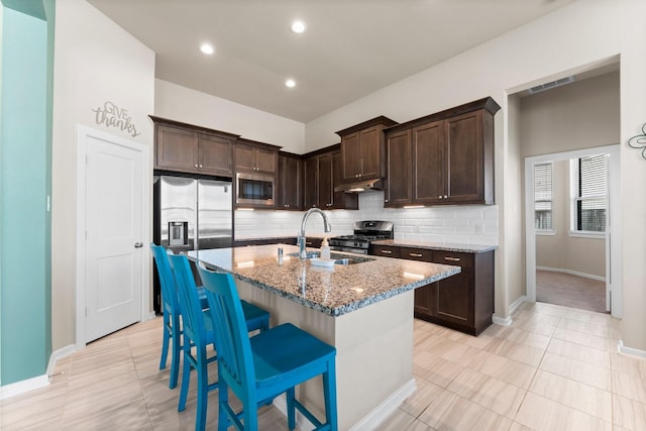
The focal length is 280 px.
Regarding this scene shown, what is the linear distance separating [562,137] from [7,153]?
582 cm

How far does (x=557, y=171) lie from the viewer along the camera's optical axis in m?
5.75

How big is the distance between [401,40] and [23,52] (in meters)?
3.42

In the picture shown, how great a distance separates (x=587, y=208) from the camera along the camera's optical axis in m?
5.32

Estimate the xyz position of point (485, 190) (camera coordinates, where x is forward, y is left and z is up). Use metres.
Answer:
(3.00, -1.76, 0.27)

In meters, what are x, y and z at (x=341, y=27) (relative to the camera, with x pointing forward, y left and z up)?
(2.98, -0.20, 2.03)

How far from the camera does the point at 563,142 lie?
375 centimetres

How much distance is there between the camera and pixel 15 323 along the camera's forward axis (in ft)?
6.34

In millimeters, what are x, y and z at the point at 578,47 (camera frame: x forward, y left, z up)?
(2637, -2448, 1603)

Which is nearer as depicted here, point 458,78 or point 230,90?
point 458,78

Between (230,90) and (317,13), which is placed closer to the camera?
(317,13)

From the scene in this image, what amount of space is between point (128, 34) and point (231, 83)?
135 centimetres

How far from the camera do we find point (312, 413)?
1515 millimetres

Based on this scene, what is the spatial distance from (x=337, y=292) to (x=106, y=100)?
3304 millimetres

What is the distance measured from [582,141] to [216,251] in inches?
186

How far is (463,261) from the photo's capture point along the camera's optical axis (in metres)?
2.89

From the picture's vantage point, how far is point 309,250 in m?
2.54

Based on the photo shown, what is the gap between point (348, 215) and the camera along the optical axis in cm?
495

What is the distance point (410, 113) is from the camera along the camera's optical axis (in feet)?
13.1

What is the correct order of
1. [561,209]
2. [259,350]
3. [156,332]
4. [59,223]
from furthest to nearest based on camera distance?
[561,209] → [156,332] → [59,223] → [259,350]

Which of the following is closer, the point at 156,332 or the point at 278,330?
the point at 278,330

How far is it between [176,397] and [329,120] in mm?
4827

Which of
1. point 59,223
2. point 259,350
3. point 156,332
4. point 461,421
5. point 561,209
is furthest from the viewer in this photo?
point 561,209
